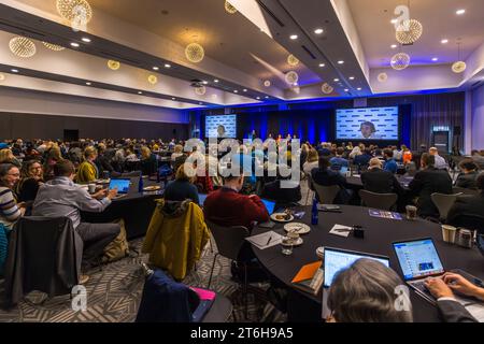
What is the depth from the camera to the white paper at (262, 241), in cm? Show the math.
Edge pixels: (251, 244), (282, 235)
Actual size parallel to the image plane ~ 26.0 cm
Size in the image = sqrt((282 - 251)**2 + (244 - 235)**2) = 32 px
Focal length ~ 270 px
Distance from the camera = focal length * actual size / size in the image = 270 * 26.0 / 32 = 219.4 cm
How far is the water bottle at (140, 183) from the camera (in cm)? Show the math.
Edge pixels: (140, 172), (139, 193)
Actual size parallel to the image plane ~ 32.4 cm
Size in the image = sqrt((140 - 139)**2 + (193 - 172)**2) = 21 px
Distance from the camera = focal length * actual size / size in the image = 270 * 32.4 / 21 = 416.6 cm
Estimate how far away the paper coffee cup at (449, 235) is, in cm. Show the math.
Edge pixels: (449, 225), (449, 243)
Actual size parallel to the image plane ~ 14.2 cm
Size in the image = 243 - 225 = 18 px
Distance from the camera = focal length * actual size / size in the image = 270 * 14.2 / 18 = 213.0 cm
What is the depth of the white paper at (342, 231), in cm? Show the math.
Edge pixels: (331, 228), (350, 232)
Actual size parallel to the image plane ~ 17.5 cm
Size in the image = sqrt((350 - 331)**2 + (232 - 228)**2) = 19 px
Distance from the camera = focal length * actual size / size in the image = 270 * 17.5 / 19 = 248.7 cm
